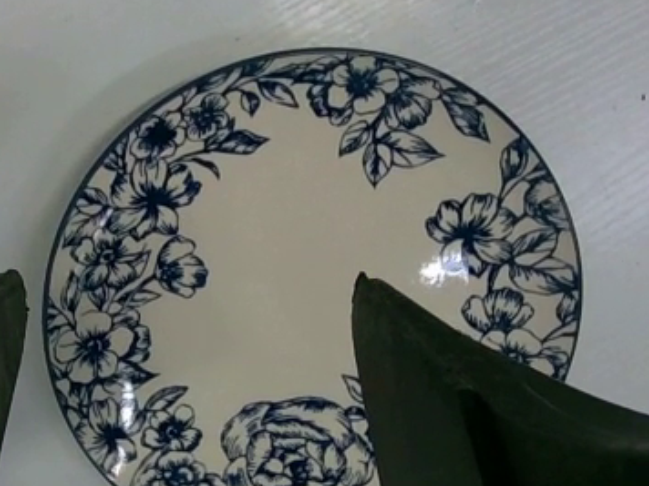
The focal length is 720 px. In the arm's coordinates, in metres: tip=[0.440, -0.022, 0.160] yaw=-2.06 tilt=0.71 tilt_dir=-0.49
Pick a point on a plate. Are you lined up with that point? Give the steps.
Plate: pixel (219, 232)
Going straight down, the gripper lands at: (198, 197)
Offset right in the image ≈ 0.009 m
Offset up in the image ≈ -0.015 m
Image right, in the arm's axes = (cos(yaw), sin(yaw)) = (cos(-2.06), sin(-2.06)) = (-0.470, -0.883)
Image up, in the arm's axes = (-sin(yaw), cos(yaw)) = (0.883, -0.470)
Move = offset right × image right + offset up × image up = 0.009 × (-0.470, -0.883) + (-0.015) × (0.883, -0.470) = (-0.017, -0.001) m
New position = tip + move = (0.440, -0.022) + (-0.017, -0.001) = (0.423, -0.023) m
Length of the move = √((-0.017)² + (-0.001)²) = 0.017 m
Lined up (within 0.02 m)? 0.017 < 0.02, so yes
